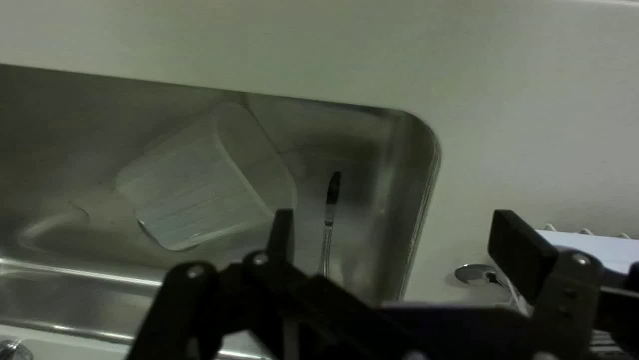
### I need the actual distance from the spot at (x=453, y=315) to the spot at (x=519, y=229), not the on-screen one.
Around 63 mm.

### I need the actual distance from the spot at (x=181, y=321) to the spot at (x=519, y=250), not the on-screen one.
Around 118 mm.

### I need the actual distance from the spot at (x=229, y=282) to the spot at (x=483, y=333), not the on-screen one.
Around 72 mm.

### Is the distance from the camera to the spot at (x=453, y=315) smaller than the distance from the camera to the spot at (x=561, y=261)?
Yep.

### Looking at this photo, what's the depth of the spot at (x=483, y=333)?
The camera is 87 mm from the spot at (x=483, y=333).

### the spot at (x=181, y=321) or the spot at (x=519, y=250) nearer to camera
The spot at (x=181, y=321) is closer to the camera.

### Find the distance between the spot at (x=229, y=282) and the camera.
Estimated at 113 mm.

### Tell me the distance from the camera to the spot at (x=519, y=229).
Estimated at 138 mm.

